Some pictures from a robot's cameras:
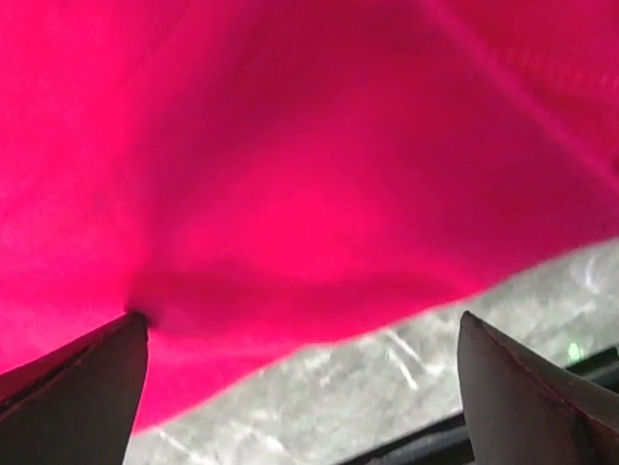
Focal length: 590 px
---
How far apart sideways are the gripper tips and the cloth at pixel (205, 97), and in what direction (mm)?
Looks like 15 millimeters to the left.
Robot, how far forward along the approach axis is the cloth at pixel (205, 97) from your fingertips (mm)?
That'd be 5 millimeters.
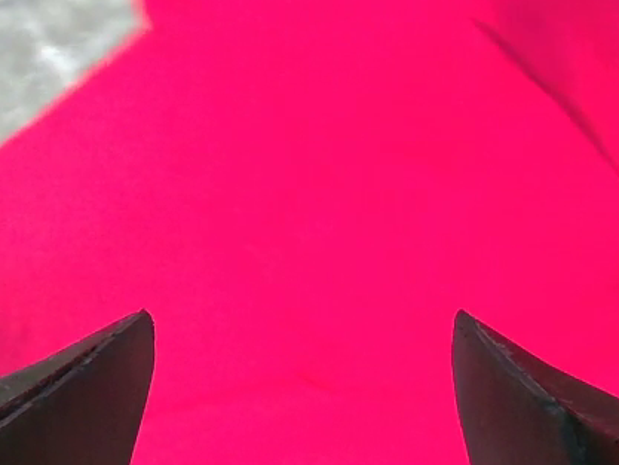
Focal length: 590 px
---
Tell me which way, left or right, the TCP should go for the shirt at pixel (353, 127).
It's right for the shirt at pixel (353, 127).
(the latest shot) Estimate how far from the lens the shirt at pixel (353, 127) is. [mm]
Estimated at 309 millimeters.
